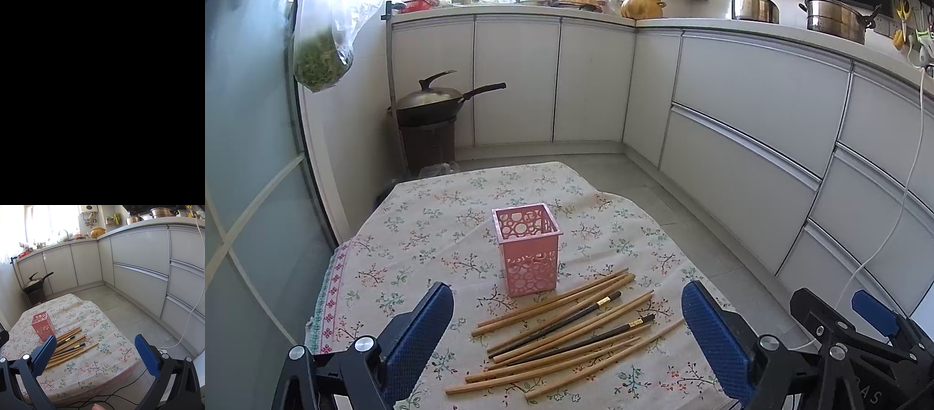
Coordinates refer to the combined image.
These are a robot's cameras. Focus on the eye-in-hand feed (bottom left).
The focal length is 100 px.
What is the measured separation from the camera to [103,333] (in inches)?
14.54

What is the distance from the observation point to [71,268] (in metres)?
1.250

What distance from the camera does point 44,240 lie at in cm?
127.5

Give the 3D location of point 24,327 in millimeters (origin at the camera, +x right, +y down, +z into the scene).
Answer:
(-460, 120, 430)

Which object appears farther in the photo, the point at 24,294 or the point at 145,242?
the point at 24,294

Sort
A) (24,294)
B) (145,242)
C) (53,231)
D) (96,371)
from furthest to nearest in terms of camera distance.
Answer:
(53,231) → (24,294) → (145,242) → (96,371)

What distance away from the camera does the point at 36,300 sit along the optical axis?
0.990 m

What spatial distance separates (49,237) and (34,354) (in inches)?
82.01

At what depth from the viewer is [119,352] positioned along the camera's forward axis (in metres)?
0.291

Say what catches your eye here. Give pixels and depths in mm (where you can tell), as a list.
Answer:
- holder (43, 325): 321 mm
- chopsticks (69, 344): 327 mm
- white cable (193, 309)

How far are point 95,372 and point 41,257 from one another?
55.01 inches

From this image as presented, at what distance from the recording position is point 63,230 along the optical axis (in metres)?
1.160

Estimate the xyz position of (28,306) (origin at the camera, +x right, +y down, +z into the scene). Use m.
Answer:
(-1.032, -0.018, 1.081)

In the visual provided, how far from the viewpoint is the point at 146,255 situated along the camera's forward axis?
1.874ft

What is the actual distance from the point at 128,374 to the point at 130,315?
0.610m

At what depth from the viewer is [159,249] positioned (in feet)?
1.464

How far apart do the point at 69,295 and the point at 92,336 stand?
459 millimetres

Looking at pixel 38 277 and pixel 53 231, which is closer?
pixel 38 277
